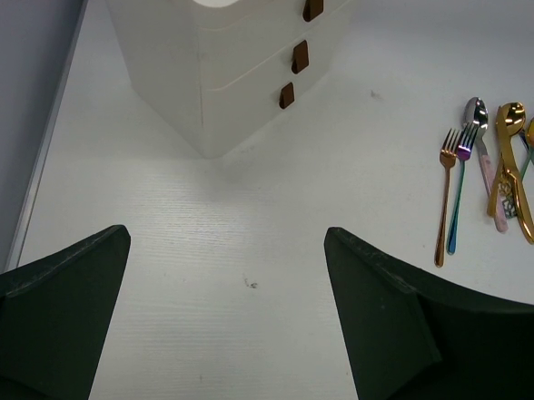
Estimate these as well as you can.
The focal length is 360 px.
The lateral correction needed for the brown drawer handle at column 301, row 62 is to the right.
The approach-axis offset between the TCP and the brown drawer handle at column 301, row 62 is 309 millimeters.
